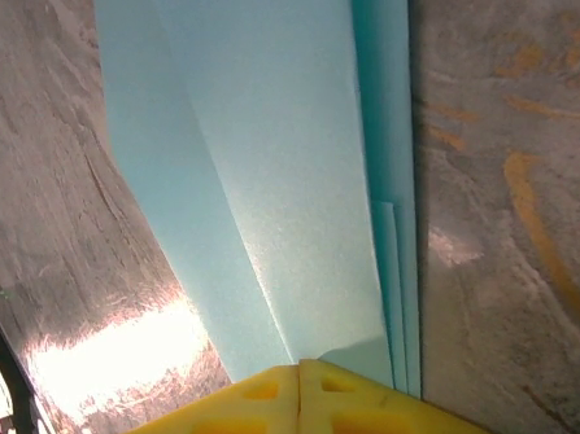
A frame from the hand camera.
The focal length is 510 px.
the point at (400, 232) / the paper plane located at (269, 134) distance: 28 millimetres
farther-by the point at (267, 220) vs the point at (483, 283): 25 millimetres
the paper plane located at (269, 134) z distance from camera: 85 millimetres
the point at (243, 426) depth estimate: 72 millimetres
